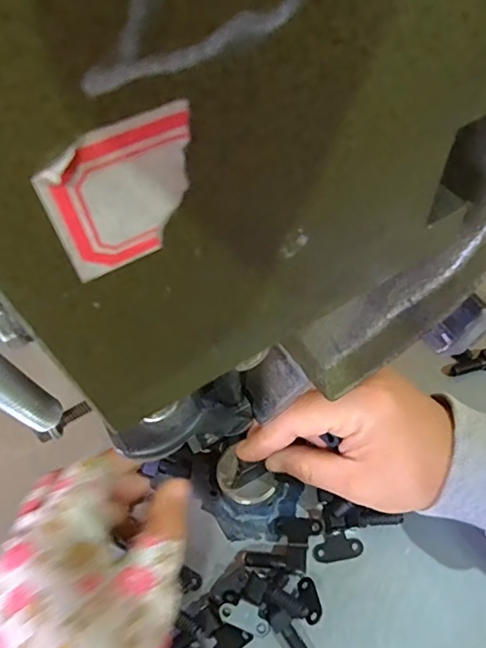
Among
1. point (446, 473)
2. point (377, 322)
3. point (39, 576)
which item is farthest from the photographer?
point (446, 473)

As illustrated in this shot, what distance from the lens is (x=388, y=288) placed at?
0.502 feet

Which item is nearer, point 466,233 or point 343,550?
point 466,233

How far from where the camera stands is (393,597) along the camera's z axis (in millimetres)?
283

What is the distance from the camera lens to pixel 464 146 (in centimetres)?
13.4

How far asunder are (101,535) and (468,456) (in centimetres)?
17.7

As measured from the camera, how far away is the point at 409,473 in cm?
24.1

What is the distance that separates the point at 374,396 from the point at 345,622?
0.462 ft

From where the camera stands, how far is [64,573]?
19.3cm

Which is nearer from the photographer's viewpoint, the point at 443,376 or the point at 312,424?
the point at 312,424

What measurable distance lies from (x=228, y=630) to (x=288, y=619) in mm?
33

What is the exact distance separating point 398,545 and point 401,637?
48 millimetres

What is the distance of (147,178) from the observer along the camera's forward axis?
60mm

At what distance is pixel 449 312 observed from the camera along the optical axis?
0.152 m

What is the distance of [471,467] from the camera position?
0.241m

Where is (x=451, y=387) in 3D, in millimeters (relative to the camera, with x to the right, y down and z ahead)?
(149, 46, 351)

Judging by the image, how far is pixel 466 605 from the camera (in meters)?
0.278

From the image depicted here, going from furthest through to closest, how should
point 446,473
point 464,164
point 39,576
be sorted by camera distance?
point 446,473 → point 39,576 → point 464,164

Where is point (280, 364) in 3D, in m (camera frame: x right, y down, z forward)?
(0.016, 0.017, 0.210)

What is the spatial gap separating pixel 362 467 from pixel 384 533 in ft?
0.261

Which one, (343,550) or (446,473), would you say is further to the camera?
(343,550)

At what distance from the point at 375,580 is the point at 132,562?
0.156 meters

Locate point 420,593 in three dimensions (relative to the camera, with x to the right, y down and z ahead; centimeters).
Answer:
(10.3, 15.7, 28.3)
